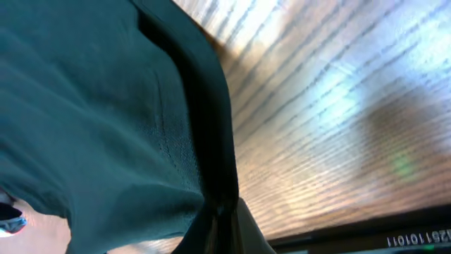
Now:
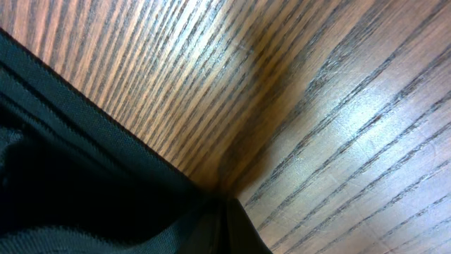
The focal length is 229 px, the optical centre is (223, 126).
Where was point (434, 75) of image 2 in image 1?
out of view
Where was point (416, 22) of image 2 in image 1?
out of view
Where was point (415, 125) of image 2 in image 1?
out of view
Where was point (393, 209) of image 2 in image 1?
out of view
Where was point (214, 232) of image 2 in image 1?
on the gripper
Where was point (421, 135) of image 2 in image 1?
out of view
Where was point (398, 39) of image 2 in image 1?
out of view
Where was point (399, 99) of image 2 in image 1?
out of view
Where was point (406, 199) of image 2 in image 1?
out of view
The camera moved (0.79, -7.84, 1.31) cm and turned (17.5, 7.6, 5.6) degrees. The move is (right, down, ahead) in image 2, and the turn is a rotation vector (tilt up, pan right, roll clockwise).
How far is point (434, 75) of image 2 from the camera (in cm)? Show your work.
Match in image 1: out of view, so can't triangulate
Depth ≈ 6.6 cm
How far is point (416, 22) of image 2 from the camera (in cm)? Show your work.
Match in image 1: out of view, so can't triangulate
Depth ≈ 6.1 cm
